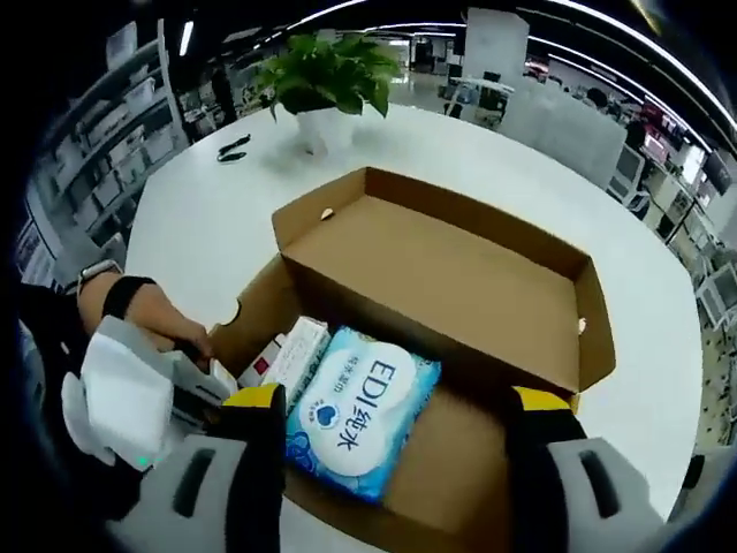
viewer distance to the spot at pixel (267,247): 354 millimeters
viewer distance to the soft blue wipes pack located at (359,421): 154 millimeters
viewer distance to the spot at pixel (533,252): 238 millimeters
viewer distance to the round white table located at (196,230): 399 millimeters
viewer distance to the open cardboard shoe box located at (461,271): 218 millimeters
